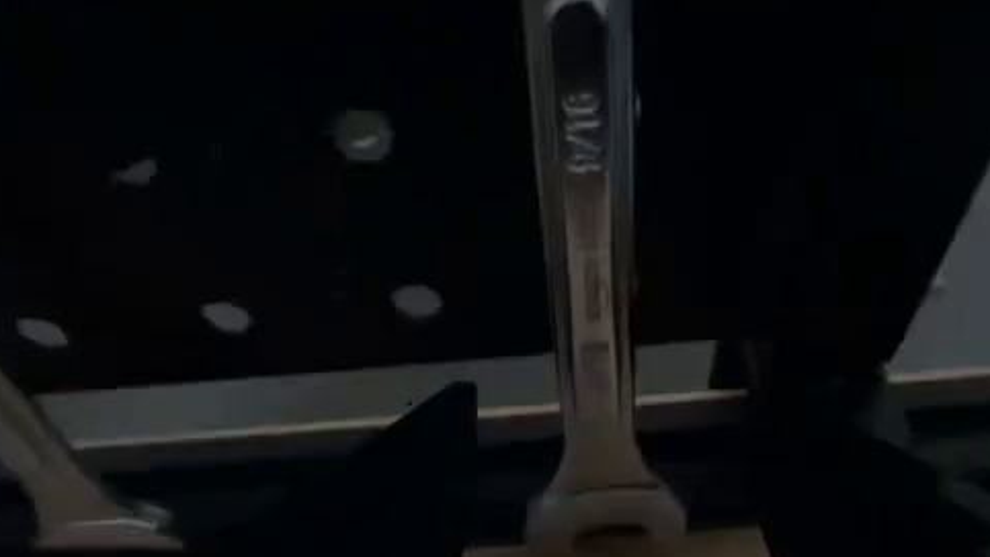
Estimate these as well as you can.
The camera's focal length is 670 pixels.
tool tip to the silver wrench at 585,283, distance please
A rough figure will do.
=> 1 in
